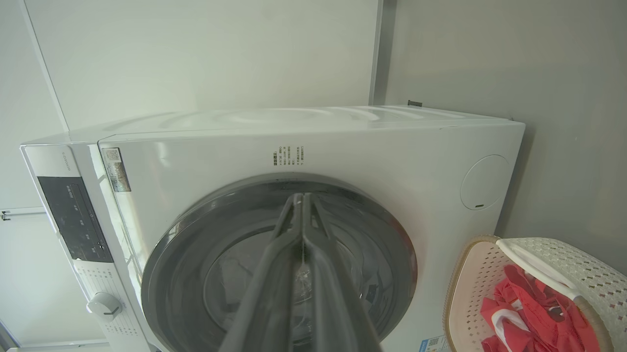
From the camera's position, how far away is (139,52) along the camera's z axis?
2.610 ft

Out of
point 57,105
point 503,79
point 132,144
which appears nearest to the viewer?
point 132,144

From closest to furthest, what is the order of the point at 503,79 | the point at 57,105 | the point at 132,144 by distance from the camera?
1. the point at 132,144
2. the point at 503,79
3. the point at 57,105

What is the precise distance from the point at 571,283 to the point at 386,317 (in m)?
0.30

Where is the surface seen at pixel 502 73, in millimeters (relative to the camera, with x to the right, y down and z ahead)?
(401, -258, 495)

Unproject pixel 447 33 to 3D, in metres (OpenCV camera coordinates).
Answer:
(0.371, -0.448, 0.650)

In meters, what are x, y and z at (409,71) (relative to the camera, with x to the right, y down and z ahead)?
(0.348, -0.448, 0.864)

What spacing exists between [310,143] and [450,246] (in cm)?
36.3

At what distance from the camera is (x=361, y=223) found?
41.8 centimetres

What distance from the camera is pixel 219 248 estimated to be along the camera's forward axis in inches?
16.36

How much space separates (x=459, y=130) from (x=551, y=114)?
0.549ft

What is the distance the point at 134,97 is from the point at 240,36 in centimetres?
43.6

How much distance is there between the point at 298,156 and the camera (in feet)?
1.27

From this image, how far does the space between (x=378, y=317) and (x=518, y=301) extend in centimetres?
24.7

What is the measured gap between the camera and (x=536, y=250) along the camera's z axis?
34.1 centimetres

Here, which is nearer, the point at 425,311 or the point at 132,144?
the point at 132,144

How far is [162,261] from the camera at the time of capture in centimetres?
38.4

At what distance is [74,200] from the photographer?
394mm

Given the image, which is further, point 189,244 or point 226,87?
point 226,87

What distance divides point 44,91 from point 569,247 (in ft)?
4.79

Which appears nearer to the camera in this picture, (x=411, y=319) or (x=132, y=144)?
(x=132, y=144)

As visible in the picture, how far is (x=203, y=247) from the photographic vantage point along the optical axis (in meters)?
0.40

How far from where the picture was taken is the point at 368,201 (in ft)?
1.32
